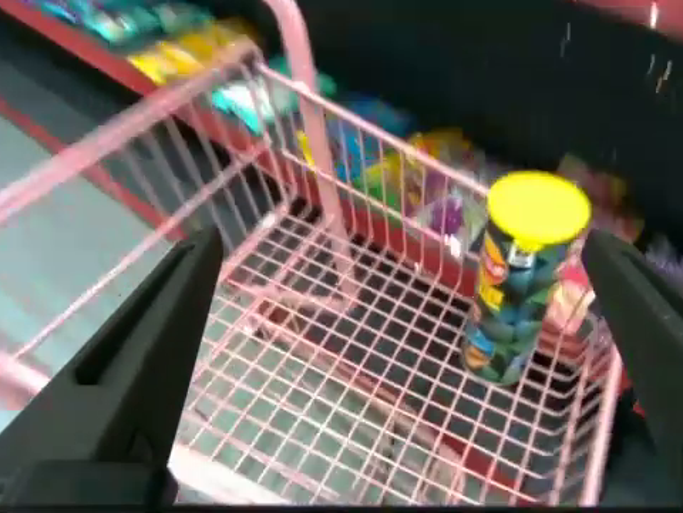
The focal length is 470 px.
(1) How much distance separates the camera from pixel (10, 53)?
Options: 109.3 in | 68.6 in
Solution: 68.6 in
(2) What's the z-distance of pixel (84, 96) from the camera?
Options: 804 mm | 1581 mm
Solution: 1581 mm
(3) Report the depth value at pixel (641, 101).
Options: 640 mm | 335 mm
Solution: 640 mm
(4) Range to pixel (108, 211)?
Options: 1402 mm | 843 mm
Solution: 1402 mm
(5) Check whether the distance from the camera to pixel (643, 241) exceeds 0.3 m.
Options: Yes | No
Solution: Yes
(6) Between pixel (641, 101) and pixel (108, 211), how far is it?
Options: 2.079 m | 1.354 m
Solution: 1.354 m
